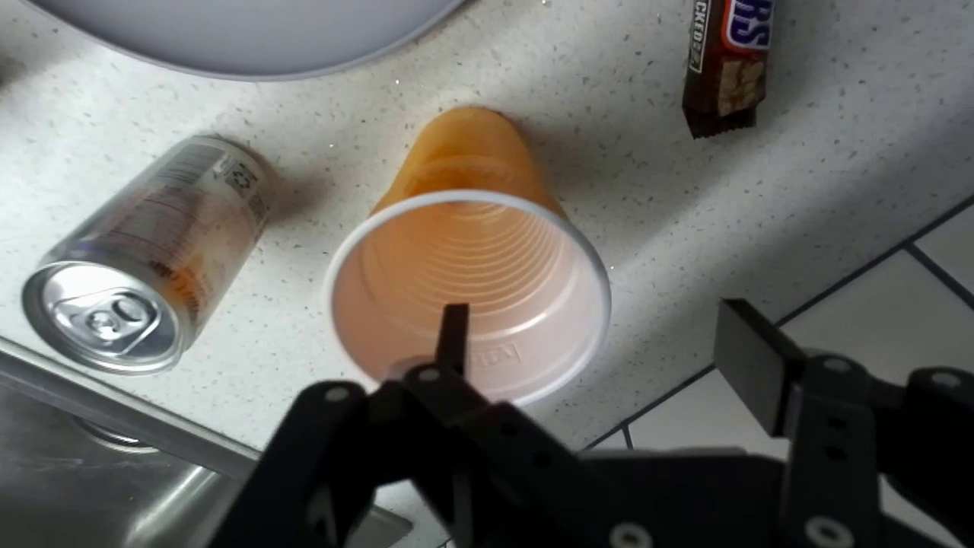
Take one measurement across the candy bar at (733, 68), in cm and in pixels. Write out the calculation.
Real size ≈ 3.2 cm
Endpoints: (687, 64), (766, 72)
Apparent size = sqrt((766 - 687)^2 + (72 - 64)^2) = 79 px
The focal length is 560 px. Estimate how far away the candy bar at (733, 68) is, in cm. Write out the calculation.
Distance = focal length * real size / apparent size = 560 * 3.2 / 79 = 22.7 cm
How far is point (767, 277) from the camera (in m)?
0.321
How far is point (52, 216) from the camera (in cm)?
28.9
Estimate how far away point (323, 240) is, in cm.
30.1
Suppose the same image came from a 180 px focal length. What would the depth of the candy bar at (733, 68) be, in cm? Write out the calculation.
Distance = focal length * real size / apparent size = 180 * 3.2 / 79 = 7.3 cm
